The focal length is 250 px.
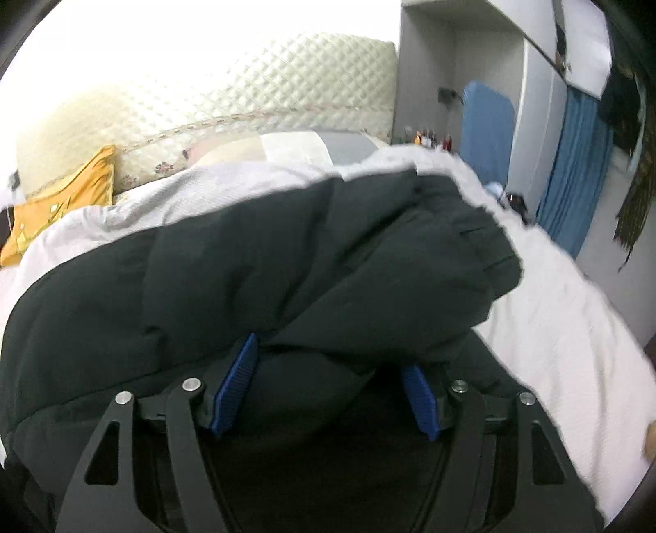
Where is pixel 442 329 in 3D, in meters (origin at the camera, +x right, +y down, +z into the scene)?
(0.042, 0.021, 0.082)

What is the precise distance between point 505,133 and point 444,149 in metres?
0.35

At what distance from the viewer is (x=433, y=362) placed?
0.271ft

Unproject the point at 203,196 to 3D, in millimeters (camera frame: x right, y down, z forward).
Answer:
(-227, -138, 420)

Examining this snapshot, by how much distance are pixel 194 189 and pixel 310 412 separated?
0.47 metres

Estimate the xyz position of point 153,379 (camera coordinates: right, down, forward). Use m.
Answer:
(-0.082, 0.052, 0.092)

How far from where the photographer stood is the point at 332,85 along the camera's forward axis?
75.3 cm

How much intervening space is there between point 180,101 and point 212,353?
0.90 metres

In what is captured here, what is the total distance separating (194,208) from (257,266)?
14.82 inches

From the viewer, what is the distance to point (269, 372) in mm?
92

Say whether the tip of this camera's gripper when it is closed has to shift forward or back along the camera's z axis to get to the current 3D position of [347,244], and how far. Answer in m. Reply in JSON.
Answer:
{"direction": "back", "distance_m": 0.020}

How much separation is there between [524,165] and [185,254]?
4.517 ft

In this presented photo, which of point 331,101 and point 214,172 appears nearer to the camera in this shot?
point 214,172

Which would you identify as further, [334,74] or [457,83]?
[457,83]

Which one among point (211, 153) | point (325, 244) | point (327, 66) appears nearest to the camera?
point (325, 244)

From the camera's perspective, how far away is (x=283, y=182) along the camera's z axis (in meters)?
0.46

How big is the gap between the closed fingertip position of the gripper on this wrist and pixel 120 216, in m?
0.46

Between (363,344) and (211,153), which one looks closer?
(363,344)

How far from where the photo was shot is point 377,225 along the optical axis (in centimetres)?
11.0

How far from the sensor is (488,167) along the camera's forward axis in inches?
29.59

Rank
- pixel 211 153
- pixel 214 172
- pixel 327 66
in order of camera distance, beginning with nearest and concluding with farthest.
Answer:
1. pixel 214 172
2. pixel 211 153
3. pixel 327 66

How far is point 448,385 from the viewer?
0.07m

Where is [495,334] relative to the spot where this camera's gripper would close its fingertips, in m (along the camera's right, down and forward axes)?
(0.220, 0.049, 0.132)

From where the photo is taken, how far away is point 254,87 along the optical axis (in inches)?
26.51

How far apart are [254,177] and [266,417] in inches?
18.05

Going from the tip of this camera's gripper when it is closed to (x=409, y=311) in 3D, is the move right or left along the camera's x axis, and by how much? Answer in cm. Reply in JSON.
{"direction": "right", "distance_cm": 3.0}

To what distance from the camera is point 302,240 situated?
12.1cm
